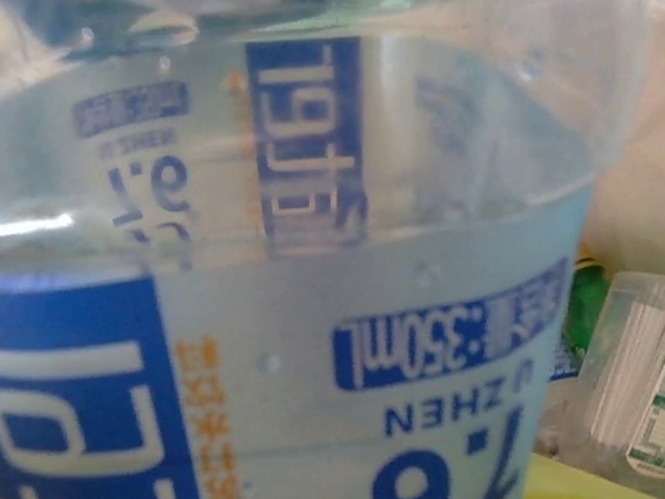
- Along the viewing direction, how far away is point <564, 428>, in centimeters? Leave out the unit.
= 34.2
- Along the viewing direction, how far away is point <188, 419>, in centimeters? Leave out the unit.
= 3.4
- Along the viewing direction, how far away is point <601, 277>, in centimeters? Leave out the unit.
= 41.8
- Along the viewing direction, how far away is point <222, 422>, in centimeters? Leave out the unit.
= 3.4
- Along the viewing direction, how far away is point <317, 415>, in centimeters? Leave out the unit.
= 3.5
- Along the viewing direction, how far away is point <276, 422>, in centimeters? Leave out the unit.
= 3.5
